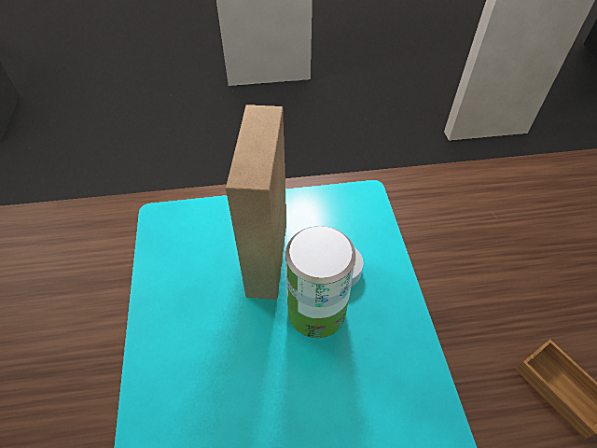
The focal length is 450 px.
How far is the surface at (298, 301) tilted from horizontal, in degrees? 90°
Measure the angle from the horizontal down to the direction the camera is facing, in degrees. 51°
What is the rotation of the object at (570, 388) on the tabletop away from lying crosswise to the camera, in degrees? 56°
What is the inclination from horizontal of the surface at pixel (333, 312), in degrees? 90°
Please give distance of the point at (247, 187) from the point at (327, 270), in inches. 4.1 in
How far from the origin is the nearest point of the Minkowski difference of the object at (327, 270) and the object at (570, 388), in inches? 7.2 in
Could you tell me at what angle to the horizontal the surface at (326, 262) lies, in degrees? 0°
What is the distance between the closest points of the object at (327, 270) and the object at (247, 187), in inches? 0.6 in
